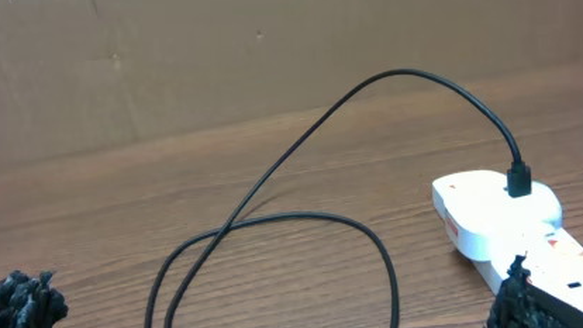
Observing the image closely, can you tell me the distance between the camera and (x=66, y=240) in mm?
455

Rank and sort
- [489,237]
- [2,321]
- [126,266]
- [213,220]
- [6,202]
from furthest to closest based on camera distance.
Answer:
1. [6,202]
2. [213,220]
3. [126,266]
4. [489,237]
5. [2,321]

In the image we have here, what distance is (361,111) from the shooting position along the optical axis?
60.2 centimetres

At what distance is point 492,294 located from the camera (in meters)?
0.318

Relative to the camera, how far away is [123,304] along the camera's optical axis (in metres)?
0.364

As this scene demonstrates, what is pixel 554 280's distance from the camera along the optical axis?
286mm

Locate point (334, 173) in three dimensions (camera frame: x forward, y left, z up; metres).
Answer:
(0.482, -0.044, -0.010)

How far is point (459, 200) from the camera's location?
32.8 centimetres

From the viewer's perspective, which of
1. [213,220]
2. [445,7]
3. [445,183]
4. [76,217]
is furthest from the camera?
[445,7]

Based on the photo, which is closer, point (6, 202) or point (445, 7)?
point (6, 202)

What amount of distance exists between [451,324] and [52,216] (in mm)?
419

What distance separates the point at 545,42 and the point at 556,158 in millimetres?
259

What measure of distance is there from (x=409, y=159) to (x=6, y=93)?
526 mm

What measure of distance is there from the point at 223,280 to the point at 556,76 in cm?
50.0

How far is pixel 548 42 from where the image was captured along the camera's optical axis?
62.1 centimetres

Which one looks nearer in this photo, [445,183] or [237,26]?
[445,183]

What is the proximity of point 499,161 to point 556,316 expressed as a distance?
15.93 inches

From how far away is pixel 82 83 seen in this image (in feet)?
1.951

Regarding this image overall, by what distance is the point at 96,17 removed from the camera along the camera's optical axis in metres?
0.555

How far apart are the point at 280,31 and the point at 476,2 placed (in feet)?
0.842

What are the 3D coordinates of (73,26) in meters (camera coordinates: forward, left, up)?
(0.558, 0.277, 0.176)

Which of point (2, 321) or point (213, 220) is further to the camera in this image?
point (213, 220)

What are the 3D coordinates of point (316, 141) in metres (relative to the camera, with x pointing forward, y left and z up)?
(0.551, -0.029, 0.028)
